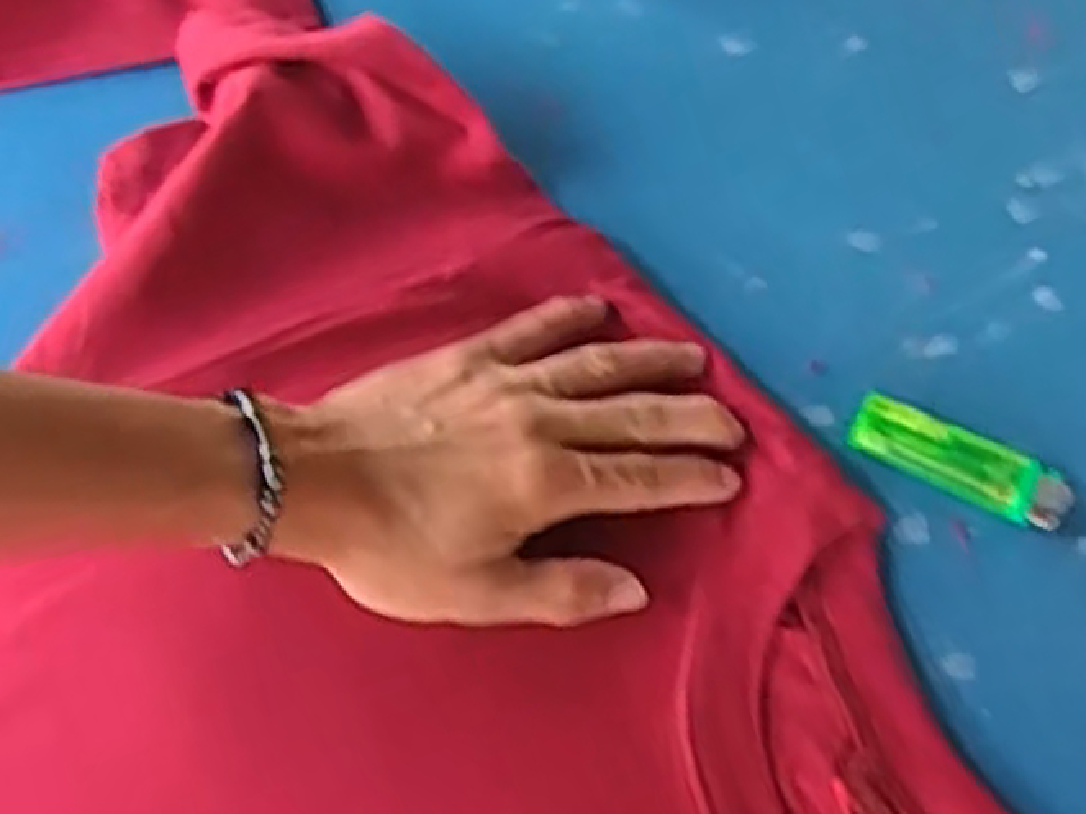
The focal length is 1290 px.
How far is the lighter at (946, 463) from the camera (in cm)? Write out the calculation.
Endpoints: (852, 414), (1074, 513)
True size: about 9.0 cm
Size in the image = sqrt((1074 - 852)^2 + (513 - 414)^2) = 243 px
Depth = focal length * true size / size in the image = 1290 * 9.0 / 243 = 47.8 cm
